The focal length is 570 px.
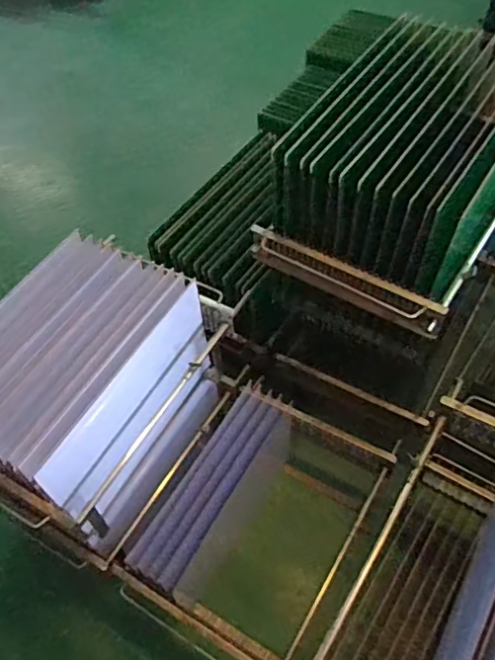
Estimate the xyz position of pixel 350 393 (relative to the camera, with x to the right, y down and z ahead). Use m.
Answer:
(0.275, 0.174, 1.527)

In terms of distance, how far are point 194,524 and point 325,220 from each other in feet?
2.28

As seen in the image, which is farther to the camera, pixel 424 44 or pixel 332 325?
pixel 332 325

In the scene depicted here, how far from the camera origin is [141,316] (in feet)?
3.74

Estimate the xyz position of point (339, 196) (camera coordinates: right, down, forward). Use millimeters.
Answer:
(166, -241, 1058)

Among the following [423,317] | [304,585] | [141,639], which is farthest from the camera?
[304,585]

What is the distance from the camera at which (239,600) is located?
1391 millimetres

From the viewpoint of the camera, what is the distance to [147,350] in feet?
3.78

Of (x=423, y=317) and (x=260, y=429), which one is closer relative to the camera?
(x=423, y=317)

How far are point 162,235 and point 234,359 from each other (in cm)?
39.3

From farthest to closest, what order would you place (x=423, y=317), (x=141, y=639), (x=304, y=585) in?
(x=304, y=585) > (x=141, y=639) > (x=423, y=317)

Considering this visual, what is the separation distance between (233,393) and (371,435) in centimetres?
39.0

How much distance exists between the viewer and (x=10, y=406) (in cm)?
102.4

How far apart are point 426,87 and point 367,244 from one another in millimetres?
298

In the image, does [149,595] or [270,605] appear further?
[270,605]

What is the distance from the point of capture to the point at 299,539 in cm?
144.7

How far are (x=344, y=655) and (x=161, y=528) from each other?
17.26 inches

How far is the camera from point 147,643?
1.29 metres

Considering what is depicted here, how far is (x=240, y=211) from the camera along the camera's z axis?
145.8cm

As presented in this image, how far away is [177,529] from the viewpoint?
1194 mm

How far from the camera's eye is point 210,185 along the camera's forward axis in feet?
5.24

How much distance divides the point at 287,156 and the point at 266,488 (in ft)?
2.77

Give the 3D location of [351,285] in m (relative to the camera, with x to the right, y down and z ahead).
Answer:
(0.206, -0.087, 1.147)
